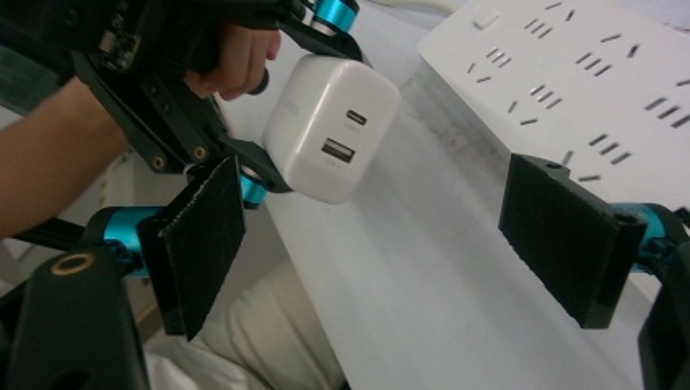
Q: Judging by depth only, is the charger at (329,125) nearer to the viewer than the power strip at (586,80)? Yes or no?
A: Yes.
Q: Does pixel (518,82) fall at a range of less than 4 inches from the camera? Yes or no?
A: No.
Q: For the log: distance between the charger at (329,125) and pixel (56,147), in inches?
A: ~10.8 inches.
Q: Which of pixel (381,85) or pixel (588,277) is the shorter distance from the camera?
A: Pixel (588,277).
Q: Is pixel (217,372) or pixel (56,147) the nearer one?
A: Pixel (56,147).
